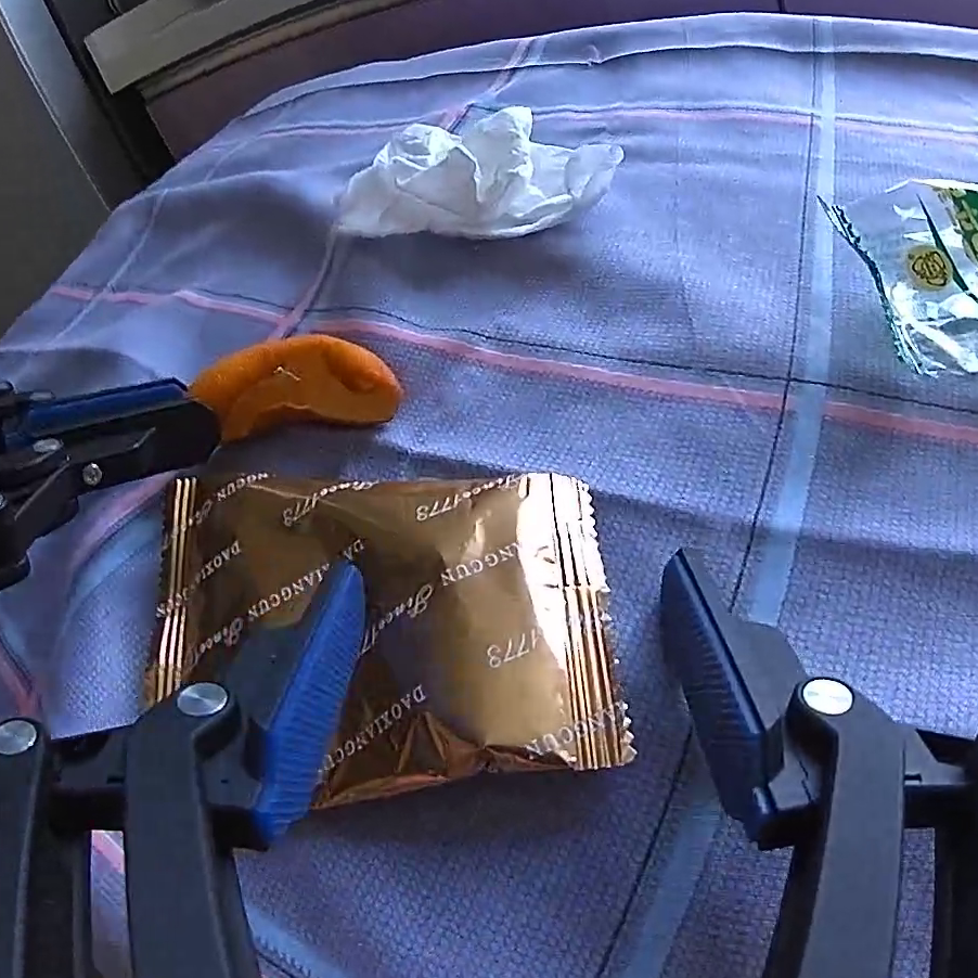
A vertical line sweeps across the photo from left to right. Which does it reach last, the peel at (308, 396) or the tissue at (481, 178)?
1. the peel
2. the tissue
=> 2
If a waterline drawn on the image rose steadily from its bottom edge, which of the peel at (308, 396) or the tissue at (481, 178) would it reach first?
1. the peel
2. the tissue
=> 1
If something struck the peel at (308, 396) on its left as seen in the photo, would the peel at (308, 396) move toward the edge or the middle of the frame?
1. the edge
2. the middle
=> 2
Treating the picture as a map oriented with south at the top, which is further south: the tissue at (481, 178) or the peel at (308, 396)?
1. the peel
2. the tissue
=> 2
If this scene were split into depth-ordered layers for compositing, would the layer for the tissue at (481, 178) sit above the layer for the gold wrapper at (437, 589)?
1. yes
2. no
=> 2
